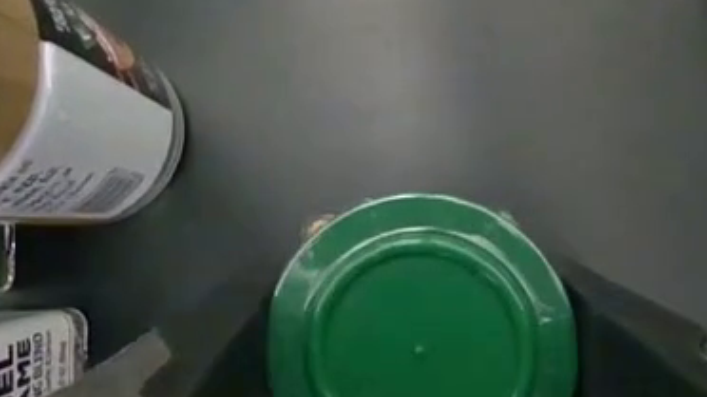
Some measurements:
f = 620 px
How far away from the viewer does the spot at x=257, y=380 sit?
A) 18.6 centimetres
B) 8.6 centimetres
B) 8.6 centimetres

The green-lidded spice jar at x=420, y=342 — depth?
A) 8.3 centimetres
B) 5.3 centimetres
A) 8.3 centimetres

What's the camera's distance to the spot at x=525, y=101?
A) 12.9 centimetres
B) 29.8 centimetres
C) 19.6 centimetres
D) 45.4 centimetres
C) 19.6 centimetres

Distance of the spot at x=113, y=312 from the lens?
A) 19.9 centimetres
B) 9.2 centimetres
A) 19.9 centimetres

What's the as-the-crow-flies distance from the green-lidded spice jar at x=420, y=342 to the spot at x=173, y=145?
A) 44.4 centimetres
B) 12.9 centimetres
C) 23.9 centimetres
B) 12.9 centimetres

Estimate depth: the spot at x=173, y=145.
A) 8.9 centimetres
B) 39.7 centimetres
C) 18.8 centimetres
C) 18.8 centimetres

